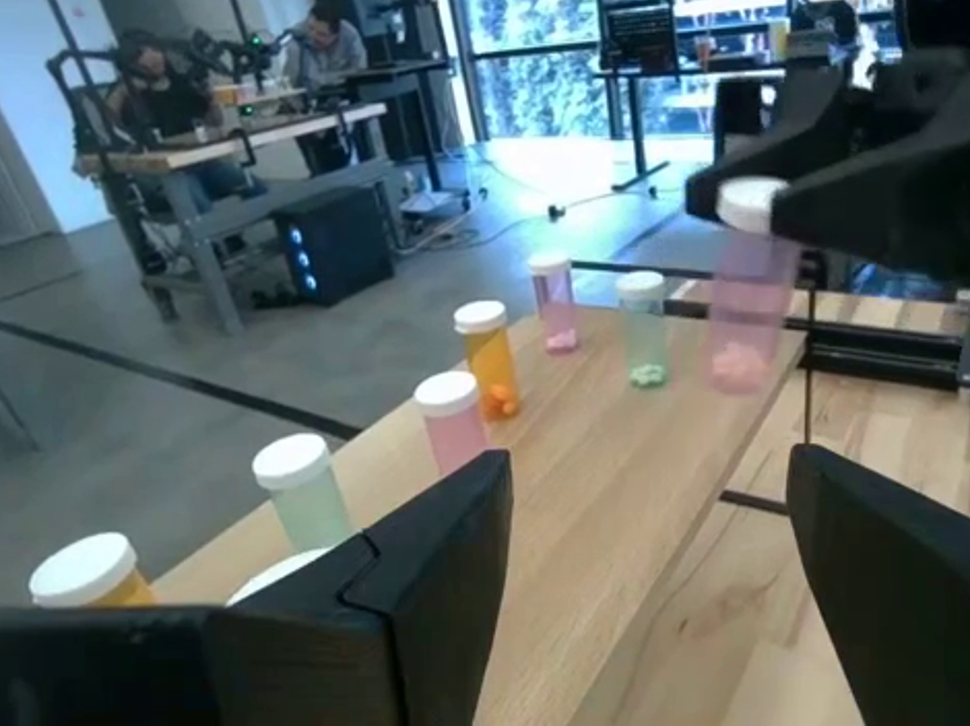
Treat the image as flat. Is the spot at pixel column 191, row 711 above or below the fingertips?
Below
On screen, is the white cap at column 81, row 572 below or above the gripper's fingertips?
Below
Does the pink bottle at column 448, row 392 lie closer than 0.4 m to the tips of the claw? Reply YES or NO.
YES
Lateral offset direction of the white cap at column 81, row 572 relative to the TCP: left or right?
Left
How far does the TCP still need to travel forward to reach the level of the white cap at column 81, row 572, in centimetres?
About 7.1 cm
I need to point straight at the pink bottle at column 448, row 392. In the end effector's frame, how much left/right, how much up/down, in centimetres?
Left 6.9 cm, down 5.3 cm
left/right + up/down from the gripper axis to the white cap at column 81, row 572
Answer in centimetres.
Left 16.5 cm, down 7.5 cm
